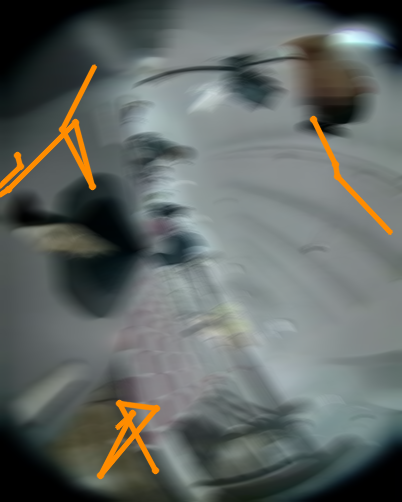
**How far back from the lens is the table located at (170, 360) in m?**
0.44

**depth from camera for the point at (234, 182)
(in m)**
4.21

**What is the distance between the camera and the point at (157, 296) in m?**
0.74

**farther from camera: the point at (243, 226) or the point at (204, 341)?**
point at (243, 226)

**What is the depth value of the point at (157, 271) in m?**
0.98

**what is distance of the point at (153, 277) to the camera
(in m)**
0.84

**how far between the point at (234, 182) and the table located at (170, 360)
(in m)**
5.12

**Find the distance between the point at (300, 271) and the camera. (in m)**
3.28

